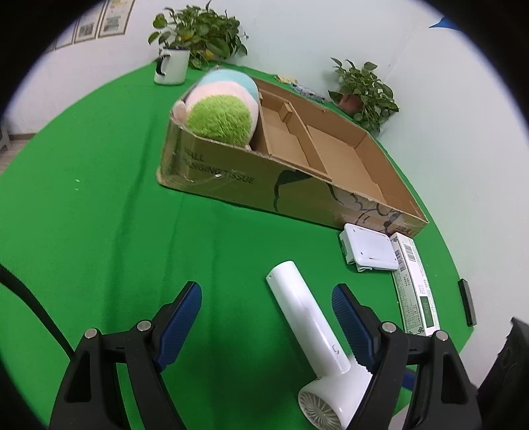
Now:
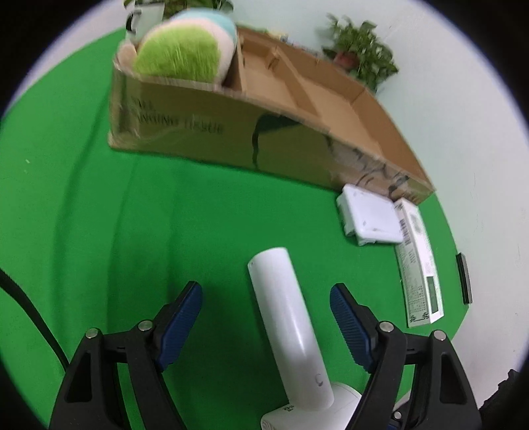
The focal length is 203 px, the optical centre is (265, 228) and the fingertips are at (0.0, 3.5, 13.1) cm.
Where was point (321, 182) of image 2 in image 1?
[326, 222]
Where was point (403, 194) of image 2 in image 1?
[398, 228]
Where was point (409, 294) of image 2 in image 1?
[405, 313]
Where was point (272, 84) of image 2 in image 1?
[287, 137]
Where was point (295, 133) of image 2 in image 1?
[306, 184]
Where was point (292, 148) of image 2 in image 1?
[304, 195]
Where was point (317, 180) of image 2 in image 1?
[323, 221]
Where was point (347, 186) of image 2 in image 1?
[348, 224]
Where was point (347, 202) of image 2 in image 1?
[348, 236]
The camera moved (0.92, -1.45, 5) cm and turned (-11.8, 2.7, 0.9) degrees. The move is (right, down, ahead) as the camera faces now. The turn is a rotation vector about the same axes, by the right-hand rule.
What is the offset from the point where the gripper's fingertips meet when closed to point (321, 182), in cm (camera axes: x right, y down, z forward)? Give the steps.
In image 1: (326, 222)
Lens distortion: small
With the camera's turn undone = (326, 222) rotated by (11.8, -2.7, -0.9) degrees = (317, 179)
Disparity in x = 317 − 321 = -4 px, too small to triangulate
Depth ≈ 20.7 cm
Right of the camera ≈ 6.0 cm
Down from the camera ≈ -4.9 cm
Offset = (right, down, depth) − fingertips = (6.0, -4.9, 20.7) − (0.0, 3.5, 13.1) = (6.0, -8.4, 7.6) cm
If I closed now, would that point be between the fingertips? no
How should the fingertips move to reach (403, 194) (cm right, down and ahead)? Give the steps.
In image 1: (398, 228)
Lens distortion: too large to triangulate
Depth ≈ 24.0 cm
Right of the camera ≈ 19.8 cm
Down from the camera ≈ -4.8 cm
Offset = (right, down, depth) − fingertips = (19.8, -4.8, 24.0) − (0.0, 3.5, 13.1) = (19.8, -8.3, 10.9) cm
If I closed now, would that point be between the fingertips? no
